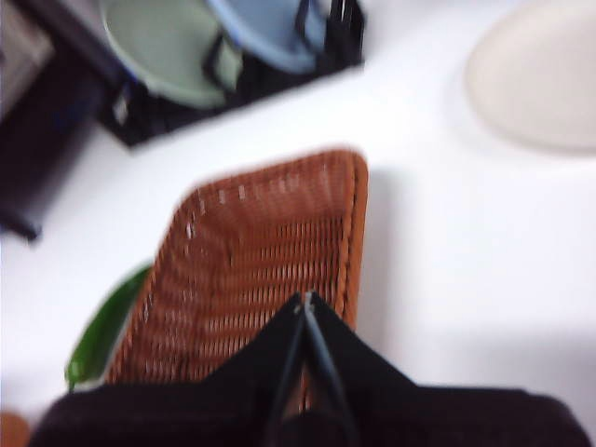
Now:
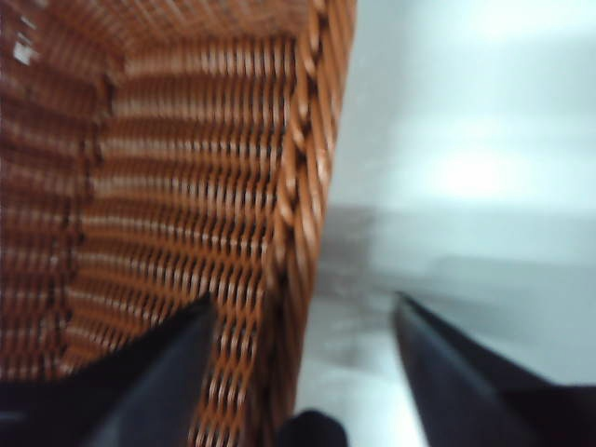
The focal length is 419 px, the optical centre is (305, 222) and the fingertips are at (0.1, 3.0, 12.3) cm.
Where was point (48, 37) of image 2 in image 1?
[202, 227]
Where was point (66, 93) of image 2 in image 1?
[206, 252]
